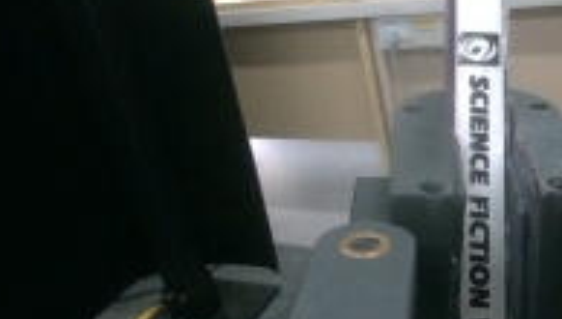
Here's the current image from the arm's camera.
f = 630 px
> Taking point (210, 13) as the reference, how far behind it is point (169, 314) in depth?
1.4 feet behind.
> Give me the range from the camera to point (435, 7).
Around 4.5 feet.
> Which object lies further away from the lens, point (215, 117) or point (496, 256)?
The more distant is point (215, 117).
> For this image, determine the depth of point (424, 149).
Somewhere near 0.3 feet.
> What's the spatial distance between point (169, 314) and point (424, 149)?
Around 5.6 feet.
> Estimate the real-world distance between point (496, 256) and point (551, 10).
Roughly 4.4 feet in a straight line.
